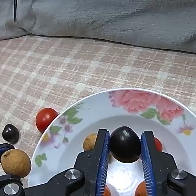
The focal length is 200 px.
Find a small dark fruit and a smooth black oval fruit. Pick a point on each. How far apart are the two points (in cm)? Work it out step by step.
Small dark fruit: pixel (11, 133), depth ≈ 22.9 cm
Smooth black oval fruit: pixel (125, 148), depth ≈ 11.8 cm
Difference in the image plane ≈ 15.2 cm
Depth difference = 22.9 − 11.8 = 11.1 cm
Straight-line distance = √(difference in the image plane² + depth difference²) = √(15.2² + 11.1²) = 18.8 cm
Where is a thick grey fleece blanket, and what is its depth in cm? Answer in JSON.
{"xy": [187, 17], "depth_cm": 22.3}
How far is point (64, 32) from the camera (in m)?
0.311
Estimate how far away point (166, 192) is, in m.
0.071
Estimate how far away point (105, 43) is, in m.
0.294
